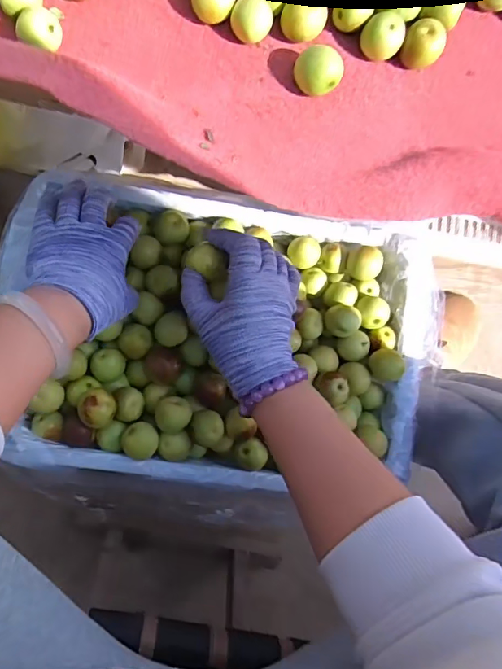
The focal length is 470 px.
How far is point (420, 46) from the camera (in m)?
0.359
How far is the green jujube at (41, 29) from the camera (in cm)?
34.0
